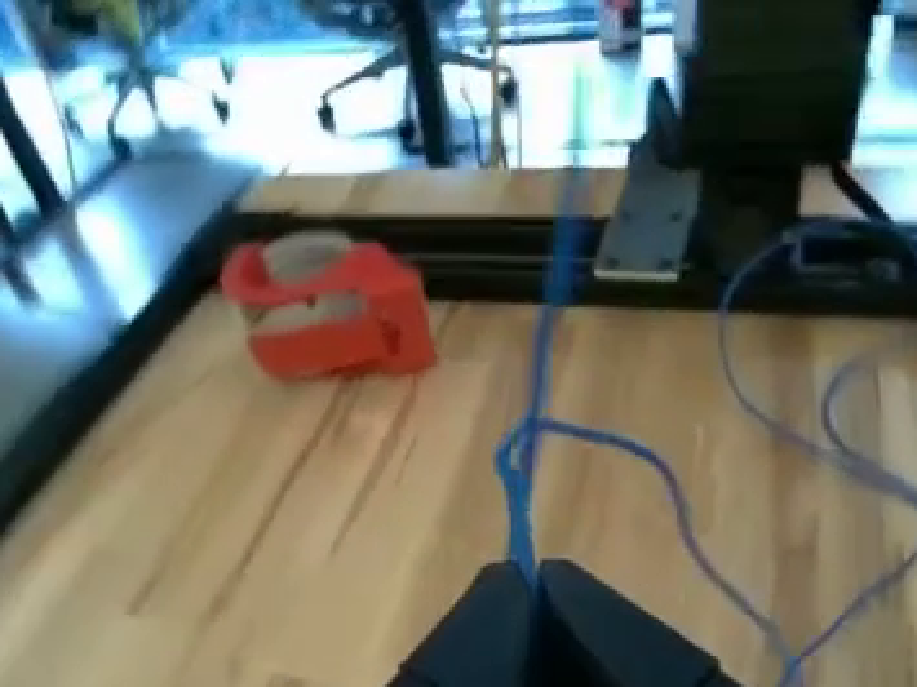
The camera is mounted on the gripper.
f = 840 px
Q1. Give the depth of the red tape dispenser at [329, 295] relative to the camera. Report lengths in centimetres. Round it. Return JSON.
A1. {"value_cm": 47}

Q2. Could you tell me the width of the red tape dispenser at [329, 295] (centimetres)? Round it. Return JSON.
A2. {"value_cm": 11}

